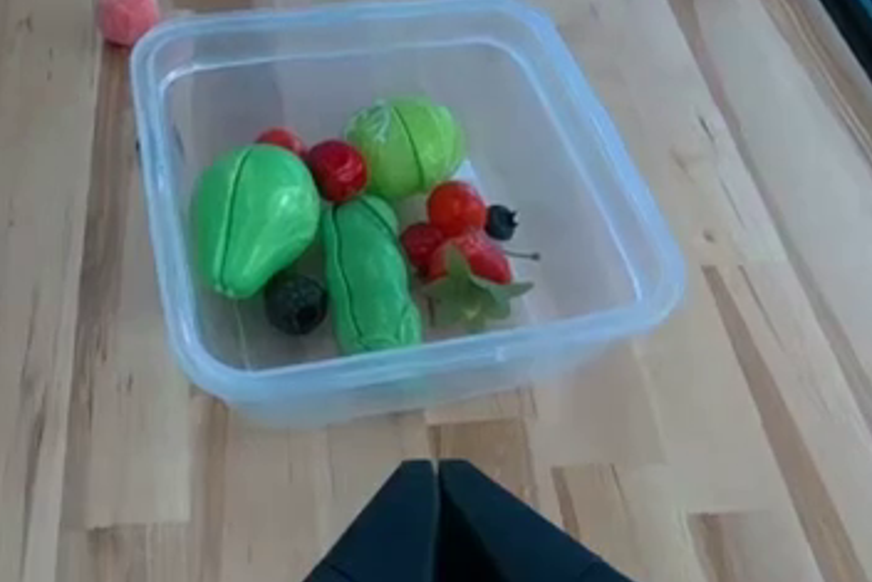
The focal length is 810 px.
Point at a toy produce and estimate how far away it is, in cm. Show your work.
Position in the image: (256, 196)
Edge pixels: (206, 169), (287, 263)
Apparent size = √((287 - 206)² + (263 - 169)²) = 124 px
Physical size ≈ 4.8 cm
Depth = focal length × physical size / apparent size = 810 × 4.8 / 124 = 31.4 cm
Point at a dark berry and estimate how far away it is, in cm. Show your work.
Position in the image: (293, 293)
Edge pixels: (266, 294), (324, 314)
Apparent size = √((324 - 266)² + (314 - 294)²) = 61 px
Physical size ≈ 2.5 cm
Depth = focal length × physical size / apparent size = 810 × 2.5 / 61 = 33.2 cm
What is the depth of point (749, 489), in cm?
30.7
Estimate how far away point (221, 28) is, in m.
0.313
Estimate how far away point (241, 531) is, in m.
0.281
